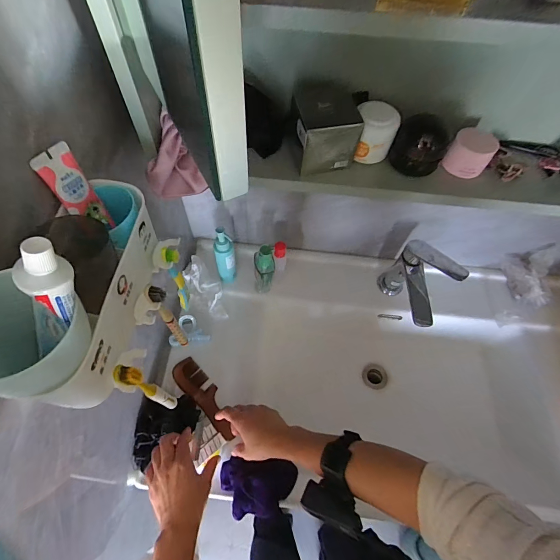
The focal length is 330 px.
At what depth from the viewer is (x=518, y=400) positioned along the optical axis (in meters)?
0.679

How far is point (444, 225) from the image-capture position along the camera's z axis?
64.3 centimetres

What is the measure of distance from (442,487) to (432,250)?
385mm

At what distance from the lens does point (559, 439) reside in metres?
0.632

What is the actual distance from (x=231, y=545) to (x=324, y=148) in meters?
1.227

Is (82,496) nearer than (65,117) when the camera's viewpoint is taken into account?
No

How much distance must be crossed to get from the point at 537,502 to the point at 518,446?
0.087 metres

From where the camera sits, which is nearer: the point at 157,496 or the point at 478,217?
the point at 157,496

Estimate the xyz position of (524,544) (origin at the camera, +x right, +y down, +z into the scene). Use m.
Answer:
(0.178, 0.193, 0.256)

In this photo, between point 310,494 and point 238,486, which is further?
point 238,486

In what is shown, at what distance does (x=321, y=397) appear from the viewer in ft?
2.721

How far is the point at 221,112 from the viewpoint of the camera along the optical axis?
150 millimetres

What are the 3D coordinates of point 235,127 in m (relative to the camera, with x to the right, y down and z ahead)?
(-0.022, -0.076, 0.159)

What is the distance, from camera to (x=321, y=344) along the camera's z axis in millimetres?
832

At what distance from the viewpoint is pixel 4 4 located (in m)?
0.217

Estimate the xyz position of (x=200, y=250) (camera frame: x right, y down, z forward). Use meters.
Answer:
(-0.186, -0.069, 0.760)

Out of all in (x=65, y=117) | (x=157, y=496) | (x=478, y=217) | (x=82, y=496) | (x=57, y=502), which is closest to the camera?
(x=65, y=117)

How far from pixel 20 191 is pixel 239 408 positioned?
0.438 meters

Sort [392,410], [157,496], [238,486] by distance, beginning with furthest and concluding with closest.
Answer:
[392,410], [238,486], [157,496]

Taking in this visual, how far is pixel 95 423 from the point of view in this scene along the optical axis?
0.409 m

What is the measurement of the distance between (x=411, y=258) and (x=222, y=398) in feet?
1.418

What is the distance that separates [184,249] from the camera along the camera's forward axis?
0.705 m

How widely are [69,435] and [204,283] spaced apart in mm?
377
